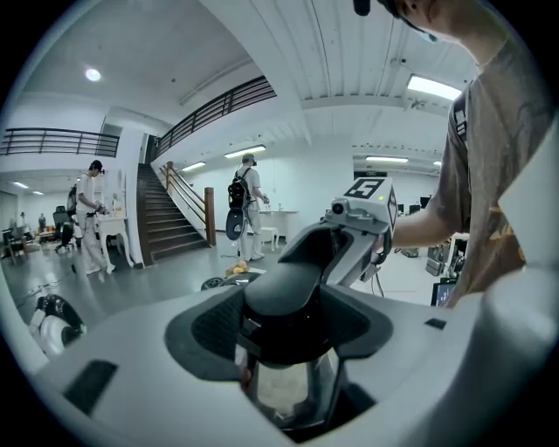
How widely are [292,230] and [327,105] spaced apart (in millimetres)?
2431

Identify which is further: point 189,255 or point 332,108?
point 189,255

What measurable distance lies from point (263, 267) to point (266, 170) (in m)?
2.586

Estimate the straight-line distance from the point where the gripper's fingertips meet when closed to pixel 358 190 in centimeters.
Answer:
16.5

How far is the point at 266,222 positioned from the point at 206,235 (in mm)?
1412

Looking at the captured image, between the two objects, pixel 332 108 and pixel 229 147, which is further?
pixel 229 147

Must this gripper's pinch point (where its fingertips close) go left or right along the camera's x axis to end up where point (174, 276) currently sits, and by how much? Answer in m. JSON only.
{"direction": "left", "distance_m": 1.375}

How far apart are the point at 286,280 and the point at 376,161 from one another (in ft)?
16.184

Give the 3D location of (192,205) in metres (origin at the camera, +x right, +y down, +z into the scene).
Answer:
(-2.335, -0.439, 3.113)

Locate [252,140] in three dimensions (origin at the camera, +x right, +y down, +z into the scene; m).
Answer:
(-0.703, -2.098, 3.039)

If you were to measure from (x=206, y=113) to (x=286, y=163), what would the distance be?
2.535m

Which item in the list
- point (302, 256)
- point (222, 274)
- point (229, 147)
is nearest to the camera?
point (302, 256)

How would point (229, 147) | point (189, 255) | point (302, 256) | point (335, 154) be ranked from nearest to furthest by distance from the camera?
1. point (302, 256)
2. point (189, 255)
3. point (335, 154)
4. point (229, 147)

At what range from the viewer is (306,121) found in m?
2.039

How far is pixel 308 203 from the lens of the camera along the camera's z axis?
311.3cm

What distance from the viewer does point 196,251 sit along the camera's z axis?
2.254 metres

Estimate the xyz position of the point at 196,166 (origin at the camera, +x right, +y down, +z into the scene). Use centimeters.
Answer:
(-269.5, -179.3, 360.8)

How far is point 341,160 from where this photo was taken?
8.990 ft

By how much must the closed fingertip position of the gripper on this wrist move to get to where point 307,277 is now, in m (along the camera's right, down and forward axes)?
(0.018, -0.001, 0.008)

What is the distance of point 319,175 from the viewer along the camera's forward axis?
2.957 meters

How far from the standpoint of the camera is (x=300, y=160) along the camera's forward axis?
305.3cm

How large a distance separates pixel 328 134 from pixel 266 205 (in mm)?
2322

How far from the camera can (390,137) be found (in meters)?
2.291

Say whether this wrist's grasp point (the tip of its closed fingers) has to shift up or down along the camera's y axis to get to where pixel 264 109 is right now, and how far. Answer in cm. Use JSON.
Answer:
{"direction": "up", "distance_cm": 207.4}

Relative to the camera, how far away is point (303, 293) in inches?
3.71

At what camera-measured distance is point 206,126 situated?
2414mm
